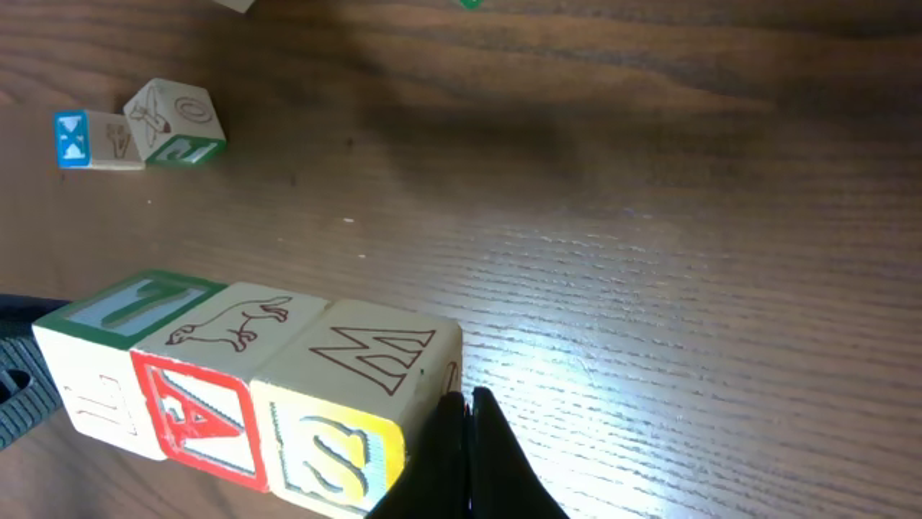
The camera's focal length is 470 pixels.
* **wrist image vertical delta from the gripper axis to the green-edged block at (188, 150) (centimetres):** up: 2.3
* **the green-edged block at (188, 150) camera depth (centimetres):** 23.5
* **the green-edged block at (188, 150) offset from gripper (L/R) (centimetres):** left: 13.7
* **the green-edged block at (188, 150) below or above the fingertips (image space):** above
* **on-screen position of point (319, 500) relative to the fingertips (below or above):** below
